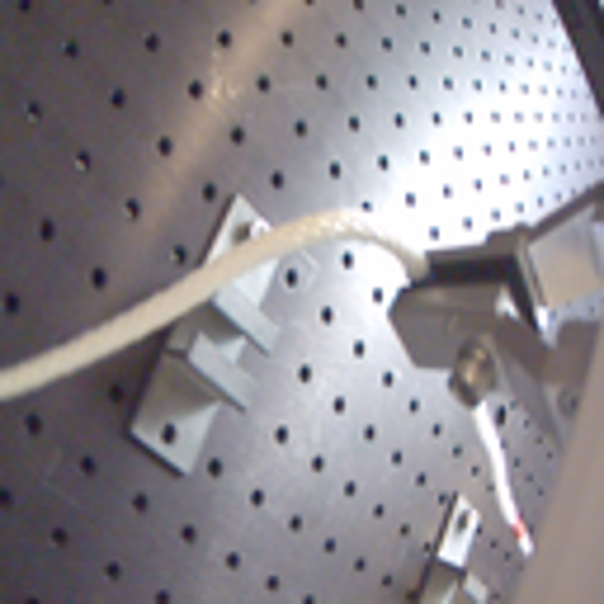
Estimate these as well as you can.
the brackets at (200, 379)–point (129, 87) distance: 92 mm
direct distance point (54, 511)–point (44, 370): 61 mm
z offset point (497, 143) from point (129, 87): 146 mm
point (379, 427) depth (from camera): 258 mm
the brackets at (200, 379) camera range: 186 mm
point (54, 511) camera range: 165 mm
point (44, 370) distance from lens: 128 mm
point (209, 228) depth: 203 mm
